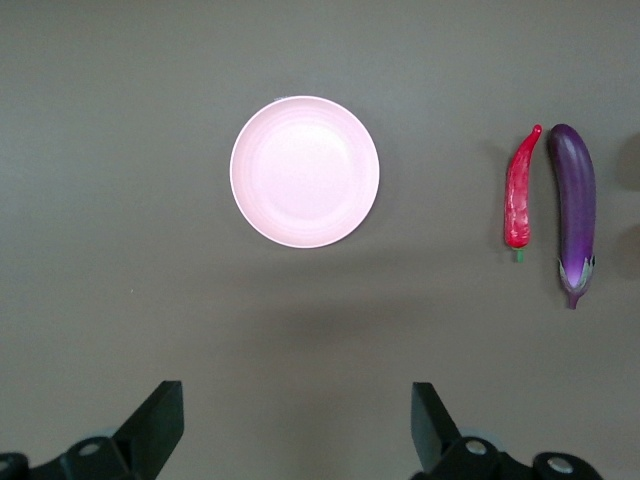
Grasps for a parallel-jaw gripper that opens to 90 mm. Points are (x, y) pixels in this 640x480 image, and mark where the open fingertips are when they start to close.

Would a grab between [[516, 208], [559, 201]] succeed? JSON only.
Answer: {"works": false, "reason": "finger_hits_object"}

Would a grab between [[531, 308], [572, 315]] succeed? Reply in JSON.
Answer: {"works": false, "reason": "misses"}

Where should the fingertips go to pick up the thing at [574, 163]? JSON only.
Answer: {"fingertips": [[541, 211], [605, 209]]}

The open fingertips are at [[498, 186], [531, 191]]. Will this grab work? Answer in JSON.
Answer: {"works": true}

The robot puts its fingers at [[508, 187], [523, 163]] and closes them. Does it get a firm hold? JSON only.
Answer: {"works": false, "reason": "too_narrow"}

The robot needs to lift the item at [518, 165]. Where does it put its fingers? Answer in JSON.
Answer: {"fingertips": [[498, 189], [531, 189]]}

